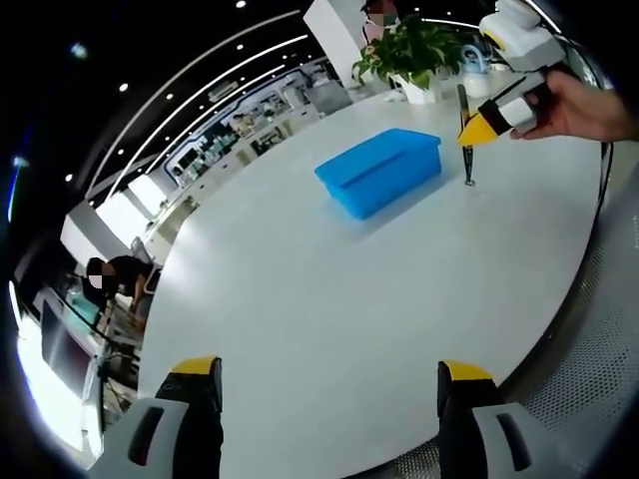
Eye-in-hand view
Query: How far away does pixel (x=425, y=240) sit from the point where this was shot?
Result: 0.209 meters
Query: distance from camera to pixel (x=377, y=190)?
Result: 0.249 meters
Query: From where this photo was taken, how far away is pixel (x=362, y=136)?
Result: 0.491 meters
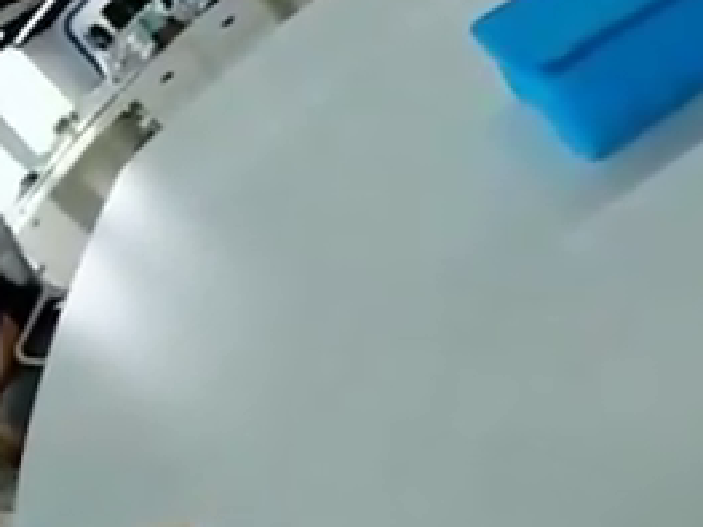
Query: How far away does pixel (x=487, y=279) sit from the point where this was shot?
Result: 0.250 meters
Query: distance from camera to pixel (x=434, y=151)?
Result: 0.351 meters
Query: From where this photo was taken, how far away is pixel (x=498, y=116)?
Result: 0.331 meters
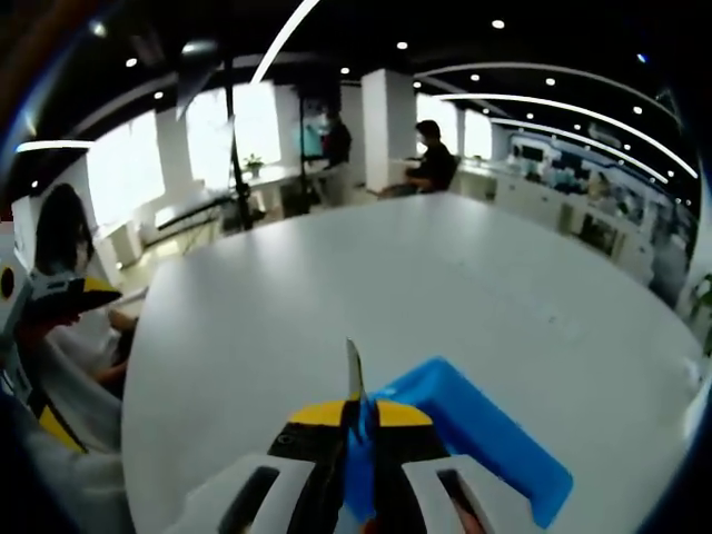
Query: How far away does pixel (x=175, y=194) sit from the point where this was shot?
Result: 2.863 meters
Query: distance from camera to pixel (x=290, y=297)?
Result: 0.349 meters
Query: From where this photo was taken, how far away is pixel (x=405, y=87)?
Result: 2.694 meters
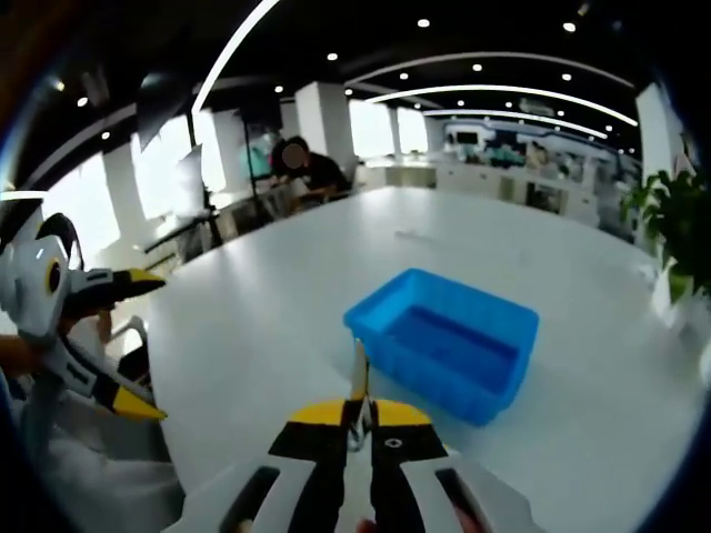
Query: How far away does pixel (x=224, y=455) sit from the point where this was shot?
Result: 0.147 meters
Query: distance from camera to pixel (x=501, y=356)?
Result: 0.214 meters
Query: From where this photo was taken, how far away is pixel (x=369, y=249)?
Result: 0.487 meters
